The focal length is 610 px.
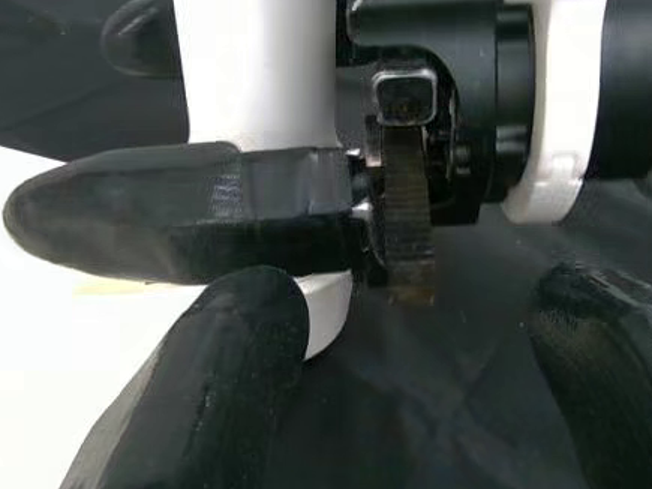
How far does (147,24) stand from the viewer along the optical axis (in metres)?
0.159

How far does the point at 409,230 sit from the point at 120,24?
10.6 centimetres

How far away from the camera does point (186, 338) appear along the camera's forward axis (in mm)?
73

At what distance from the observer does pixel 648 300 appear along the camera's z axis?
7.3 cm

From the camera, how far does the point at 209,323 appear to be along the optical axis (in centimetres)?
7.6

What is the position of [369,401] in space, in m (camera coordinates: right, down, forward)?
(0.013, 0.047, 0.182)

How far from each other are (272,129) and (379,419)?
0.097 metres

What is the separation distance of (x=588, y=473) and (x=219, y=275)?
0.225 ft

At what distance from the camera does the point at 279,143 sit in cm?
11.9

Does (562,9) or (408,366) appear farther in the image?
(408,366)

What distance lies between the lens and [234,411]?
0.066 m

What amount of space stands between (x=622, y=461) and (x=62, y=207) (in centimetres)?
9.8

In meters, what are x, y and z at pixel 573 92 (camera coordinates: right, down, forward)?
(0.042, -0.026, 0.101)

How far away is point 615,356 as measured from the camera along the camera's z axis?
2.73 inches

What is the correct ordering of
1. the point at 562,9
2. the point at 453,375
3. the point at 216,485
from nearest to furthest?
the point at 216,485, the point at 562,9, the point at 453,375

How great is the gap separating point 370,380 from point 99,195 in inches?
4.19

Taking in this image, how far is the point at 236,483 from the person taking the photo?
6.6 centimetres

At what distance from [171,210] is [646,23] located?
0.093m

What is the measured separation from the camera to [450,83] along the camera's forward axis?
4.22 inches

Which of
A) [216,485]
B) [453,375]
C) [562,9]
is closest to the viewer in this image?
[216,485]

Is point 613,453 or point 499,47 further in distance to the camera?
point 499,47

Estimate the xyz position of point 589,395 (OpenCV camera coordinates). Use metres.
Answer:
(0.034, 0.019, 0.076)

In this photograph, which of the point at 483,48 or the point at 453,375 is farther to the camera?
the point at 453,375
